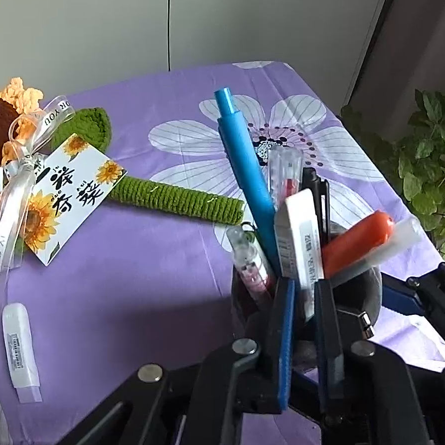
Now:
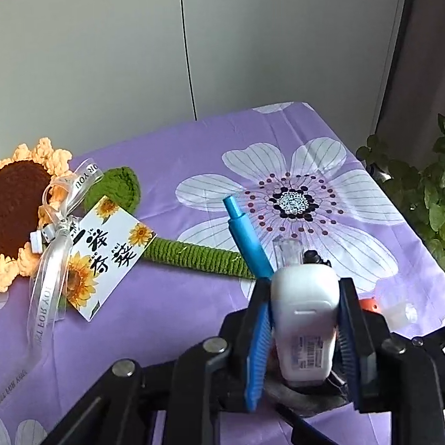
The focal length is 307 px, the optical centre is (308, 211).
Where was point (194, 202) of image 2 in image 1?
[168, 146]
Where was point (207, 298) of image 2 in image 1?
[177, 242]
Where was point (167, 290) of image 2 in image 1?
[134, 233]
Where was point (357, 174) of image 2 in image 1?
[337, 131]
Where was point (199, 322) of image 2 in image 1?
[166, 269]
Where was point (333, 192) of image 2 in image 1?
[312, 145]
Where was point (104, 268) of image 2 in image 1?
[67, 207]
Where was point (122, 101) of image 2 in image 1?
[97, 52]
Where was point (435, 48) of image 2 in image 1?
[416, 29]
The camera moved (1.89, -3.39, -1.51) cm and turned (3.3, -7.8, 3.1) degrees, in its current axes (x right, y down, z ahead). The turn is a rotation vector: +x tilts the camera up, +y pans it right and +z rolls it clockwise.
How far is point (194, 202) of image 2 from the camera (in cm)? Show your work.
In image 1: (168, 146)
Lens distortion: too large to triangulate
Depth by eye ≈ 33.3 cm
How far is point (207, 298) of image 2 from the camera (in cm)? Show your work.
In image 1: (177, 242)
Lens distortion: too large to triangulate
Depth by eye ≈ 26.0 cm
